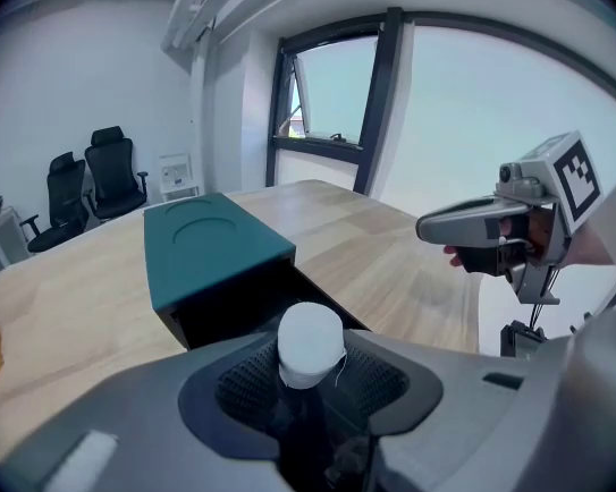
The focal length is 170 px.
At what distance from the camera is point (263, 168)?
148.7 centimetres

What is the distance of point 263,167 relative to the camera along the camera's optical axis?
147.6 centimetres

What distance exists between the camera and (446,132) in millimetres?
619

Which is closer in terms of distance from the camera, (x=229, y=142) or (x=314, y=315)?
(x=314, y=315)

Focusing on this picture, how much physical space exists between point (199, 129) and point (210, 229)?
1.896 meters

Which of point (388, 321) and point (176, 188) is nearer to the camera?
point (388, 321)

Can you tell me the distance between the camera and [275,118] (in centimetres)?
125.9

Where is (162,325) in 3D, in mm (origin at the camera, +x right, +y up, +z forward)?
(-169, -91, 153)

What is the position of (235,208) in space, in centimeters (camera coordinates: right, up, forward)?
(-12.0, 6.3, 26.9)

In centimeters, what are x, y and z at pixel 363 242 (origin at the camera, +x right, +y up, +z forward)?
(12.3, 0.9, 36.9)

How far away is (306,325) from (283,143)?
1525 millimetres

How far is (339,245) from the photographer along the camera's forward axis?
1.136ft

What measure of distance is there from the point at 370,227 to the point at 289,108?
1.495 meters

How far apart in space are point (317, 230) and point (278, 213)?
0.395ft

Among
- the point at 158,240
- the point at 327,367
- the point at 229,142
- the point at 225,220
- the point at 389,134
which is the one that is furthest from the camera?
the point at 229,142

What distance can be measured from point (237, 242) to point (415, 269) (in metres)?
0.323

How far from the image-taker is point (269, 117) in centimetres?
125.2

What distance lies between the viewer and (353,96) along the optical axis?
97.5cm

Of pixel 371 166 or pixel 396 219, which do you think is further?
pixel 371 166

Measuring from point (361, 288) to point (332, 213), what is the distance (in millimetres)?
284

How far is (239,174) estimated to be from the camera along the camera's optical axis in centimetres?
137.4

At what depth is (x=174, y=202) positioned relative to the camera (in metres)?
0.263

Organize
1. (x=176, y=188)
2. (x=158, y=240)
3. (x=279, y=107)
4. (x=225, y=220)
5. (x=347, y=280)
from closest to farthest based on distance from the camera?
(x=158, y=240)
(x=225, y=220)
(x=347, y=280)
(x=279, y=107)
(x=176, y=188)
